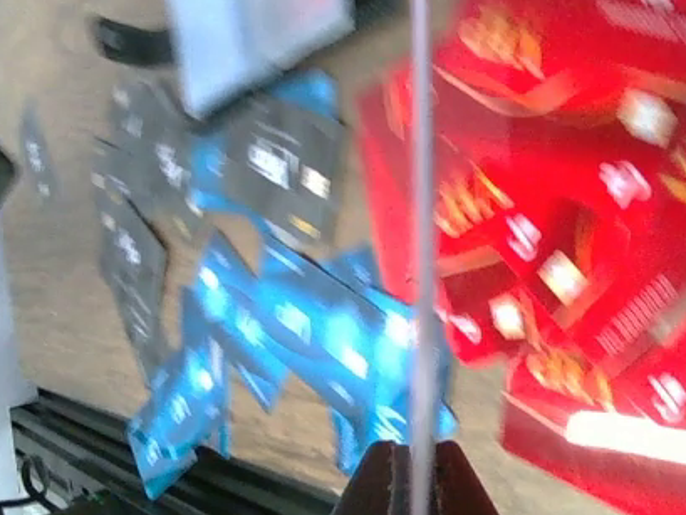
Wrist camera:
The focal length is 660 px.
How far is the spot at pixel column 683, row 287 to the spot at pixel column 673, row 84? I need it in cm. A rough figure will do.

5

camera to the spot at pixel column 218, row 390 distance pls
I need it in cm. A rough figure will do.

36

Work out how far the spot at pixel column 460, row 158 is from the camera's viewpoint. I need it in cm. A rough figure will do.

21

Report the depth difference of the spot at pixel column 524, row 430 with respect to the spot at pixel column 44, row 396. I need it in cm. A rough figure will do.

-43

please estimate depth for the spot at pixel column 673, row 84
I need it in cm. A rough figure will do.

15

